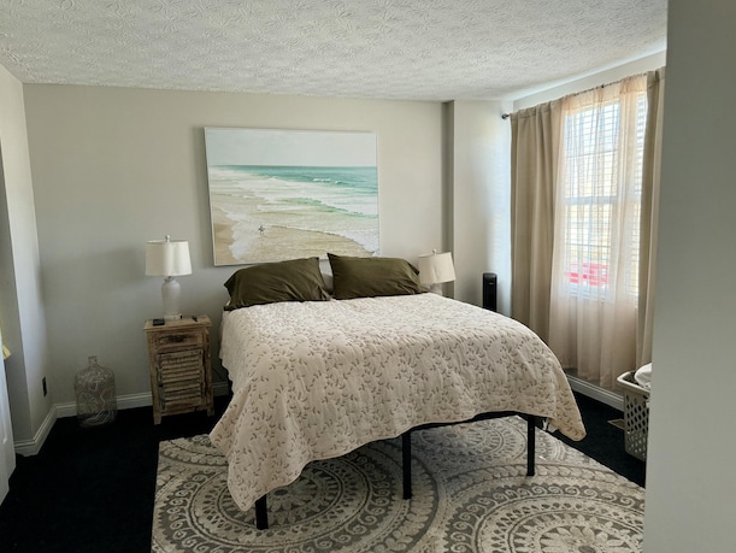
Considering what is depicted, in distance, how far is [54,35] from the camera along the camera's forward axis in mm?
2576

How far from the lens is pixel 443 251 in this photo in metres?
4.67

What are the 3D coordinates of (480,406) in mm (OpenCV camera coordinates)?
(576, 669, 2574)

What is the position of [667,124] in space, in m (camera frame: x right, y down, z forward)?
(0.56, -0.28, 0.93)

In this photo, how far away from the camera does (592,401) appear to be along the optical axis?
381cm

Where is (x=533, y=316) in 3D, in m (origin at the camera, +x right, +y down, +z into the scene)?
(1.40, 0.34, 4.24)

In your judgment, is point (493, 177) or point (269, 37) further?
point (493, 177)

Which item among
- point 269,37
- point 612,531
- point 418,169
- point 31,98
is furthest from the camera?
point 418,169

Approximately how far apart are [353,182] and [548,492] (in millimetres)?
2762

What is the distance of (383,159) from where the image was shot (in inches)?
172

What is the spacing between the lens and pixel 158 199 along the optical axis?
382 centimetres

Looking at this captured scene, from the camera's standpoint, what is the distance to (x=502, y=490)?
2601mm

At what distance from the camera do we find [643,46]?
9.99ft

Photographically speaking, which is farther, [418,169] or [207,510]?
[418,169]

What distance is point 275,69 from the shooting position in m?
3.30

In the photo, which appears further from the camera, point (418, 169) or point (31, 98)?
point (418, 169)

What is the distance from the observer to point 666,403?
96 cm

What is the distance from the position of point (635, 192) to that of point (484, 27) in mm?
1571

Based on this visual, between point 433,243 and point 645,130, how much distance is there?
1.95m

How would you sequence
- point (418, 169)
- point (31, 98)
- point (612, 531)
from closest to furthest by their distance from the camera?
point (612, 531) → point (31, 98) → point (418, 169)

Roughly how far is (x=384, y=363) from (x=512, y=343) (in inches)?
28.1

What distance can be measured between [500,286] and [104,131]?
3.54 meters

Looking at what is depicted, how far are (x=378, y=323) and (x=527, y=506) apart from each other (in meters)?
1.20
